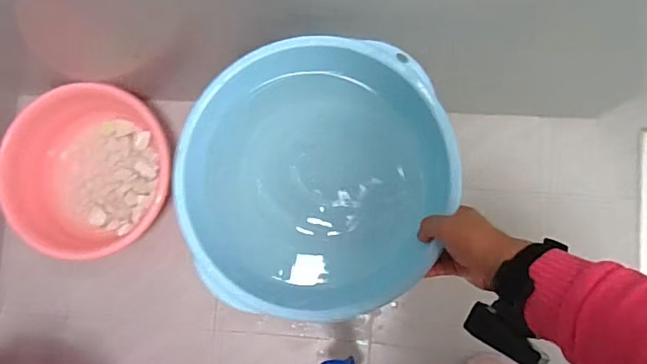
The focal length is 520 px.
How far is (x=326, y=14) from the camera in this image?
99.7 centimetres

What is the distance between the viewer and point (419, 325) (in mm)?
950

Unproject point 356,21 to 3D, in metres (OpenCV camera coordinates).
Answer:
(0.064, -0.314, 1.016)

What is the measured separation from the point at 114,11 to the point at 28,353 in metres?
0.738

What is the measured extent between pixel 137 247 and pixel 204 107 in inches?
20.82

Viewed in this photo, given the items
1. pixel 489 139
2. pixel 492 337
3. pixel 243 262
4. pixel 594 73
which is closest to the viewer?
pixel 492 337

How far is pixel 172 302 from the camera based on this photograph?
101.3 cm

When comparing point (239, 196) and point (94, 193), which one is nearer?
point (239, 196)

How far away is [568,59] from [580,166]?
20.1 centimetres

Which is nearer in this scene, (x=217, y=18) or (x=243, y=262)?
(x=243, y=262)

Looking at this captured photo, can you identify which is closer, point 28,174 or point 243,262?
point 243,262

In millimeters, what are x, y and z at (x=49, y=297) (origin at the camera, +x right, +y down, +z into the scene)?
(-595, 250, 1122)

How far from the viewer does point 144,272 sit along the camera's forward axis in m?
1.006

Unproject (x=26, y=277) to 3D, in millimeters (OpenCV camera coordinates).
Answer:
(-620, 199, 1078)

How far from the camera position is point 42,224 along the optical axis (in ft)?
3.187

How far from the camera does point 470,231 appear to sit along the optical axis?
1.560 feet

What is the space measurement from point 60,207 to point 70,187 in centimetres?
5.2

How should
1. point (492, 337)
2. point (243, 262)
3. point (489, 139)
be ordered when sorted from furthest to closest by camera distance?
1. point (489, 139)
2. point (243, 262)
3. point (492, 337)

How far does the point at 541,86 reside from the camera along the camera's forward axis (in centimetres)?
97.6

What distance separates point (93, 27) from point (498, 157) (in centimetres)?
86.5

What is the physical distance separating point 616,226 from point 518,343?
0.638 m

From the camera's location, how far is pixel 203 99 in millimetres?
575

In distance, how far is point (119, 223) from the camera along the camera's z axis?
100.1 centimetres
